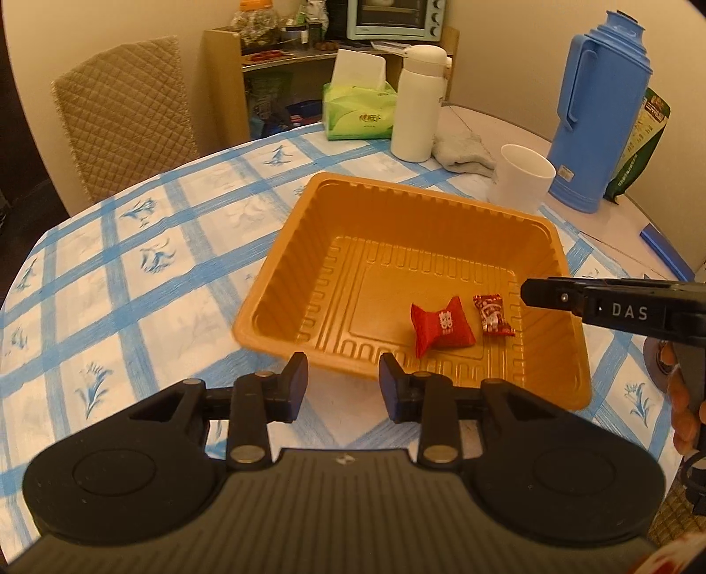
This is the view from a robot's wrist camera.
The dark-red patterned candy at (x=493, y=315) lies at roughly 0.294 metres from the camera.
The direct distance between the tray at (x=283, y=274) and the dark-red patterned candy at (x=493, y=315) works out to 0.200 metres.
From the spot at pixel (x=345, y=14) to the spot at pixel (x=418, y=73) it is 0.787 metres.
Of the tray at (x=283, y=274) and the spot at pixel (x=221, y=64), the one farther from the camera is the spot at pixel (x=221, y=64).
